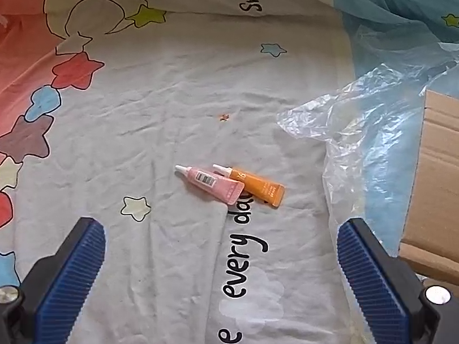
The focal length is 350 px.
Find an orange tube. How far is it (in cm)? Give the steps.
Location: (261, 187)
Edges: (224, 166), (282, 198)
Size in pixels = sqrt((282 - 224)**2 + (198 - 166)**2) = 66 px
Physical size ~ 6.6 cm
Depth = focal length * physical size / size in pixels = 350 * 6.6 / 66 = 35.0 cm
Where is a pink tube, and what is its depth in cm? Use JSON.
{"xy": [226, 189], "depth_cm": 33.2}
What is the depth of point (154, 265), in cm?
29.9
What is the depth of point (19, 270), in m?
0.294
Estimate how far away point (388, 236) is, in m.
0.302
